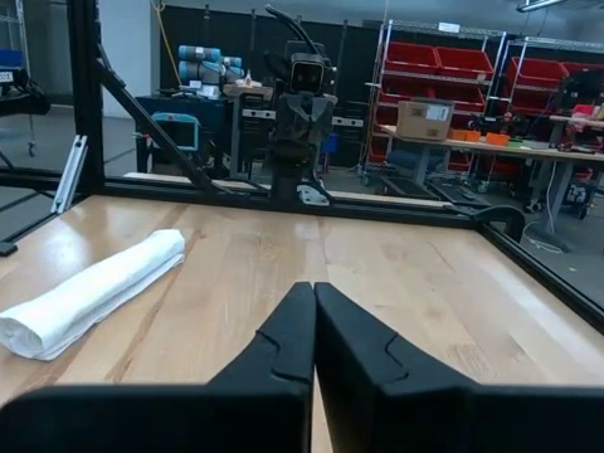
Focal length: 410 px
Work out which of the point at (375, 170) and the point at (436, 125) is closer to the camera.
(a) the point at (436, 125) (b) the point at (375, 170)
a
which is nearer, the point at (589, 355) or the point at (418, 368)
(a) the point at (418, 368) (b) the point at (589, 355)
a
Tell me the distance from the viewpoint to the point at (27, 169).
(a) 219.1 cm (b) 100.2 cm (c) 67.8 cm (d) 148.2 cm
c
